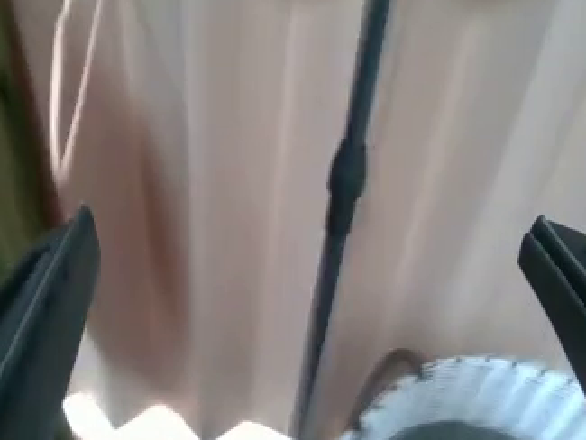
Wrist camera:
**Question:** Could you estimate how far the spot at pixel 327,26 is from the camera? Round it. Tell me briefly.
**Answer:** Approximately 65cm.

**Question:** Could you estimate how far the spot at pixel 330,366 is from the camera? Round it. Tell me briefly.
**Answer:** Approximately 103cm.

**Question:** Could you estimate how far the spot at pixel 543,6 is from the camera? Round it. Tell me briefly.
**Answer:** Approximately 65cm.

